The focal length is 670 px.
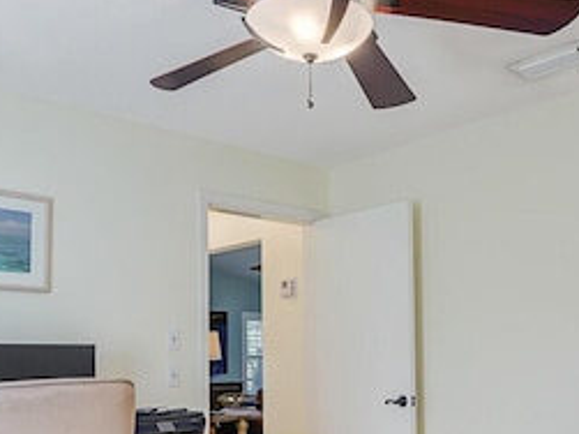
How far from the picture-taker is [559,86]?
3095 millimetres

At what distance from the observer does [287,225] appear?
4666mm

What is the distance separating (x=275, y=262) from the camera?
482 cm

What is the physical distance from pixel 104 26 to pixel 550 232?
210cm

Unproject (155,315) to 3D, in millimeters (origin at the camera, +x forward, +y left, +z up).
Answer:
(3559, 668, -520)

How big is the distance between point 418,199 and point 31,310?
2.09 m

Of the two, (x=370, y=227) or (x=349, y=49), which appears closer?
(x=349, y=49)

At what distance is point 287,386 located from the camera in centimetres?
455

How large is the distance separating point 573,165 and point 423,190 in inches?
37.1

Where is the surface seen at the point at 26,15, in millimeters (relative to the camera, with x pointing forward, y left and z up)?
(2652, 884, 672)

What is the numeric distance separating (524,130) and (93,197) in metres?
2.15

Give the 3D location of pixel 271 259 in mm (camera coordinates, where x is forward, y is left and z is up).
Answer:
(4855, 109, -321)

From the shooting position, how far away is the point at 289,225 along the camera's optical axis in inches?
182

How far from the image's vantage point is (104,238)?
11.4 ft

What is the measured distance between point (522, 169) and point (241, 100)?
141cm

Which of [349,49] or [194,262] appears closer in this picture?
[349,49]

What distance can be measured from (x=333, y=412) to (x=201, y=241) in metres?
1.27

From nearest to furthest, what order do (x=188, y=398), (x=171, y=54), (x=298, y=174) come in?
1. (x=171, y=54)
2. (x=188, y=398)
3. (x=298, y=174)

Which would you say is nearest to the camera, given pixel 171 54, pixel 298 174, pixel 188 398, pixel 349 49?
pixel 349 49

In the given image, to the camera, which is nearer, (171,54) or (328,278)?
(171,54)

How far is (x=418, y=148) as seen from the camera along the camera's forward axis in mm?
3916

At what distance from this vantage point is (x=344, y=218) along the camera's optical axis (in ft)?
13.4

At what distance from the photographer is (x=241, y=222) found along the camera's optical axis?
5733 mm
